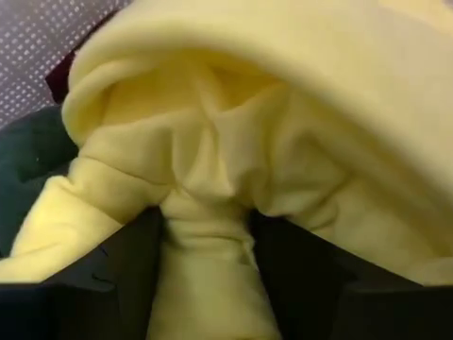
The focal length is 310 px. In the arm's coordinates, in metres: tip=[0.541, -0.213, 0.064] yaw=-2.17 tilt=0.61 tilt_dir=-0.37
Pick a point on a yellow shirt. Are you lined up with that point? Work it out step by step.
Yellow shirt: pixel (288, 108)
Where the gripper would land, going straight down: (212, 223)
Gap right in the image ≈ 0.023 m
Gap up in the image ≈ 0.029 m
Image right, in the arm's axes = (cos(yaw), sin(yaw)) = (cos(-2.17), sin(-2.17)) = (-0.564, -0.826)
Image up, in the arm's axes = (-sin(yaw), cos(yaw)) = (0.826, -0.564)
Move = gap right * image right + gap up * image up = 0.023 * (-0.564, -0.826) + 0.029 * (0.826, -0.564) = (0.011, -0.035) m
Target = tip + move = (0.541, -0.213) + (0.011, -0.035) = (0.552, -0.248) m
Distance to move = sqrt(0.011^2 + (-0.035)^2) = 0.037 m
Lined up (within 0.02 m)? 0.037 >= 0.02, so no
